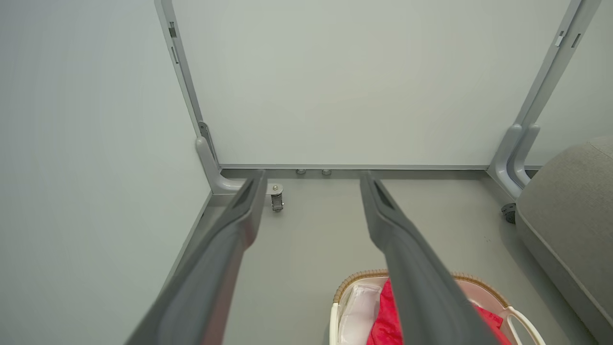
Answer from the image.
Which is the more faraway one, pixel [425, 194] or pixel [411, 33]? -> Pixel [425, 194].
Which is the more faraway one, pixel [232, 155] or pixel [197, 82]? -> Pixel [232, 155].
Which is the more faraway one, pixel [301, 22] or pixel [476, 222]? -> Pixel [476, 222].
